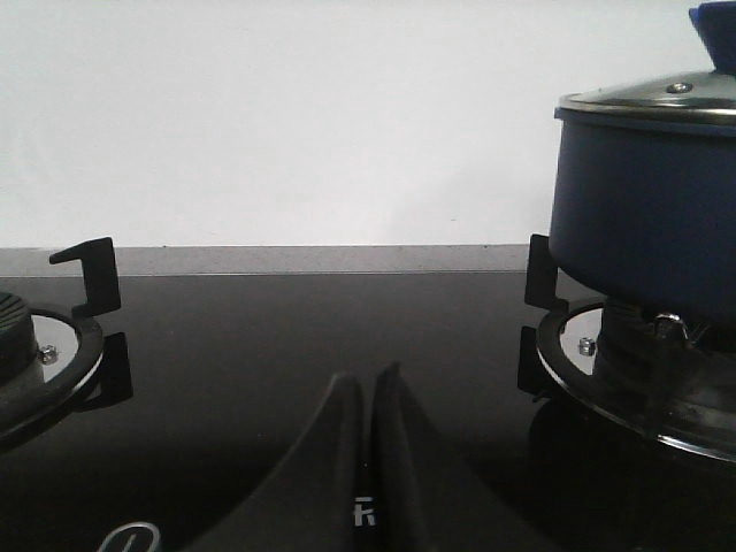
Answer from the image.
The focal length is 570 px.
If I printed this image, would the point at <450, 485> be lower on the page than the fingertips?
yes
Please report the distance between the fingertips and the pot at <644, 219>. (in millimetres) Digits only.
188
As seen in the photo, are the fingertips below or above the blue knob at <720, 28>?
below
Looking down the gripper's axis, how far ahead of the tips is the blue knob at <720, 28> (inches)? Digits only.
7.4
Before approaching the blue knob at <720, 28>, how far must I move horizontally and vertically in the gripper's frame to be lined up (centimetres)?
right: 16.8, then up: 7.7
